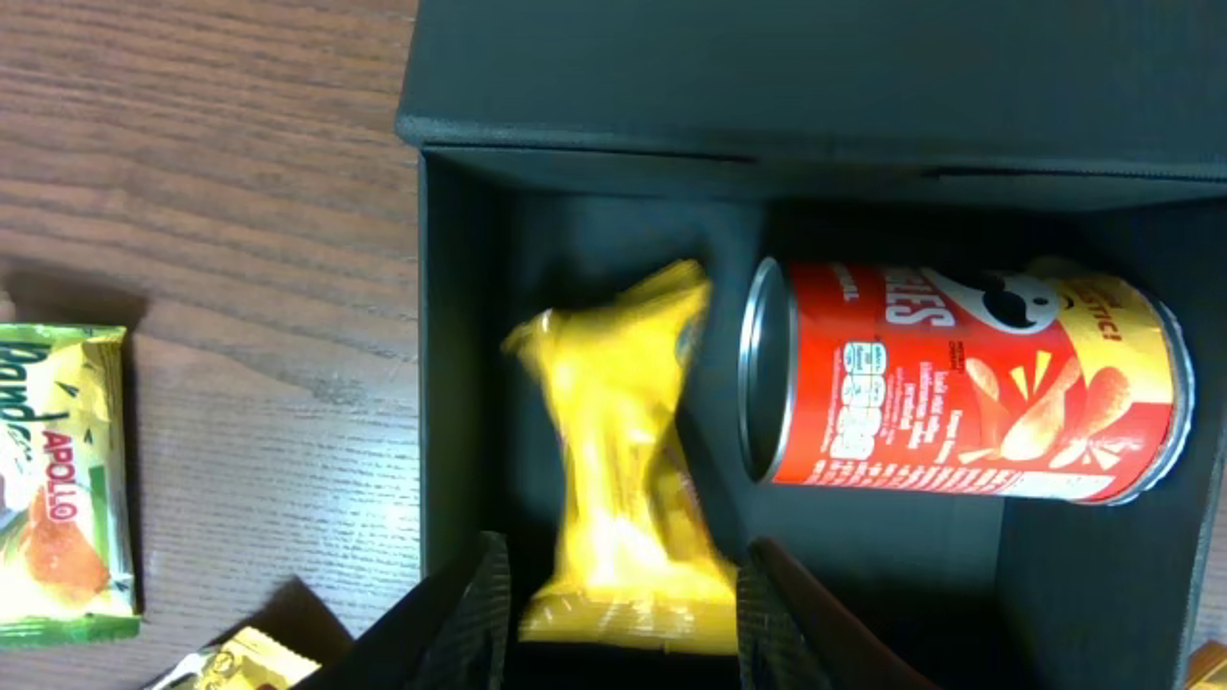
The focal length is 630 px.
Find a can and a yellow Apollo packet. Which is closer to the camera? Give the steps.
Can: pixel (948, 382), depth ≈ 15.3 cm
Yellow Apollo packet: pixel (641, 591), depth ≈ 18.1 cm
Compare the depths: 15.3 < 18.1
Closer: can
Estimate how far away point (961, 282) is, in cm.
16.4
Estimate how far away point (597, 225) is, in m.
0.216
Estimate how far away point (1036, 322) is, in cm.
15.6
